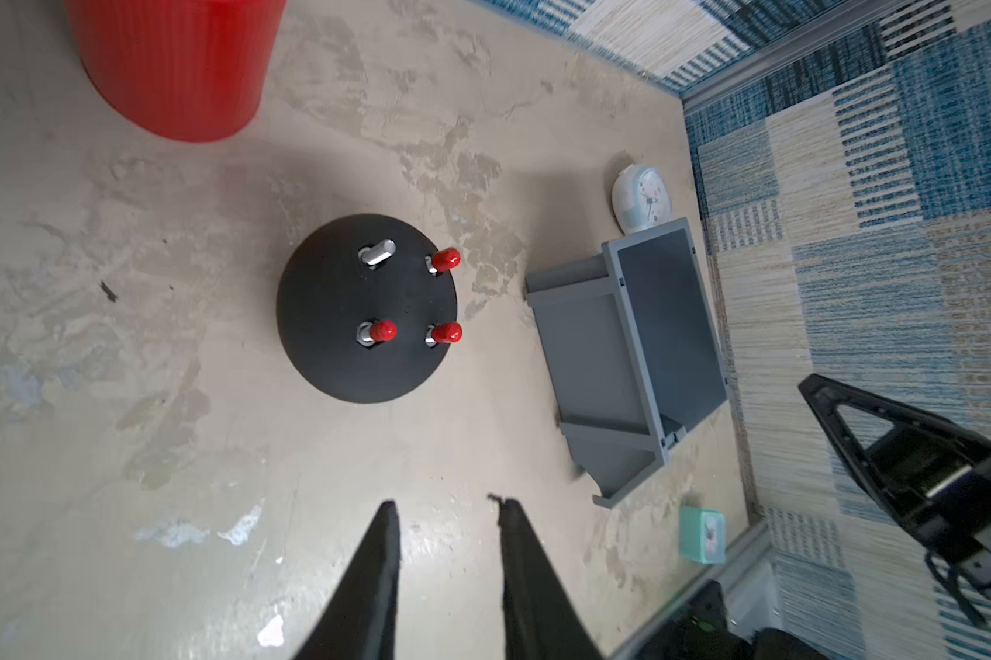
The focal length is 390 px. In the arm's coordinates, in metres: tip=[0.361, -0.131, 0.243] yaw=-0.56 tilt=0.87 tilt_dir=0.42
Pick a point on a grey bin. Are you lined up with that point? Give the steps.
Grey bin: pixel (621, 313)
Where the gripper would land if lowered straight down: (278, 436)
Gap right in the picture: about 0.250 m
Gap up in the picture: about 0.092 m
Picture right, in the arm's axes = (cos(yaw), sin(yaw)) = (cos(-0.56), sin(-0.56)) = (0.847, -0.531)
Picture up, in the arm's axes = (-sin(yaw), cos(yaw)) = (0.531, 0.847)
Move = gap right * picture right + gap up * picture up = 0.250 * (0.847, -0.531) + 0.092 * (0.531, 0.847) = (0.261, -0.055) m
New position = tip + move = (0.361, -0.131) + (0.261, -0.055) = (0.622, -0.186) m
Length of the move = sqrt(0.261^2 + (-0.055)^2) = 0.267 m
Lined up (within 0.02 m)? 0.267 >= 0.02, so no
